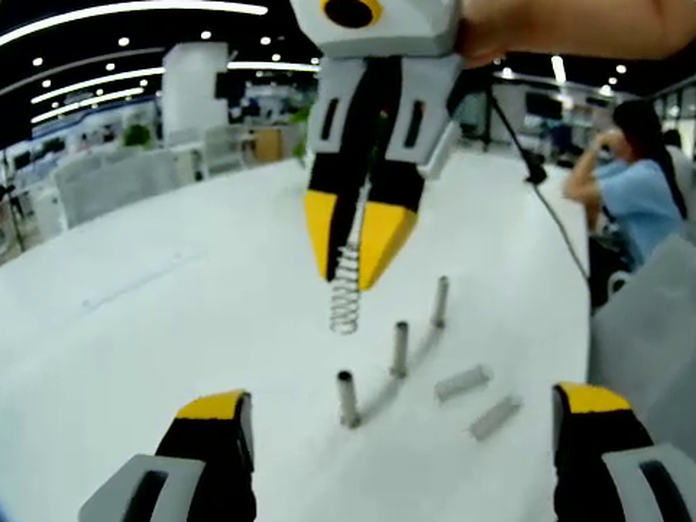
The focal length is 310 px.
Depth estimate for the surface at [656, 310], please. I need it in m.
around 0.190 m

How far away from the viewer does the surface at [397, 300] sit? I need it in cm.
around 37.3 cm

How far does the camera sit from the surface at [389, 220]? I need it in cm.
around 14.7 cm

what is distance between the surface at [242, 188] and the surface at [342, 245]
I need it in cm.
around 83.3 cm

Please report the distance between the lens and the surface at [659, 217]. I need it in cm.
around 58.9 cm

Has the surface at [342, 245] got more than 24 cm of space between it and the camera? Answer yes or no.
no

